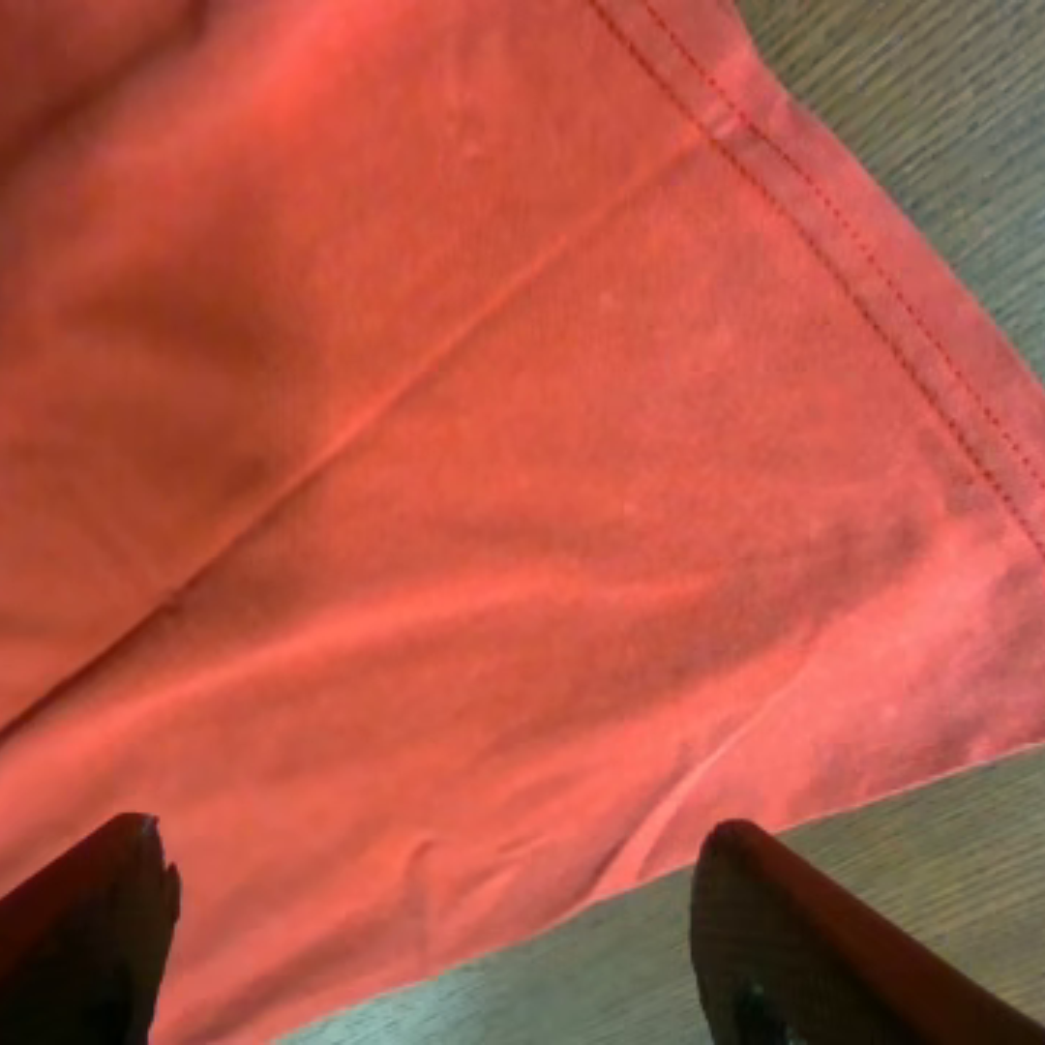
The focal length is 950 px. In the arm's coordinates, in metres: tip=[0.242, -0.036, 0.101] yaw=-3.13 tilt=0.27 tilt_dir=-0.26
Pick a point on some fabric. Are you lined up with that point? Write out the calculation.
Fabric: at (294, 422)
Spot straight below the gripper: (560, 530)
Offset right in the picture ≈ -0.054 m
Offset up in the picture ≈ 0.018 m
Picture right, in the arm's axes = (cos(yaw), sin(yaw)) = (cos(-3.13), sin(-3.13)) = (-1.000, -0.012)
Picture up, in the arm's axes = (-sin(yaw), cos(yaw)) = (0.012, -1.000)
Move = offset right × picture right + offset up × picture up = -0.054 × (-1.000, -0.012) + 0.018 × (0.012, -1.000) = (0.054, -0.017) m
New position = tip + move = (0.242, -0.036) + (0.054, -0.017) = (0.296, -0.053) m
Distance to move = √(0.054² + (-0.017)²) = 0.057 m
Lined up (within 0.02 m)? 0.057 ≥ 0.02, so no
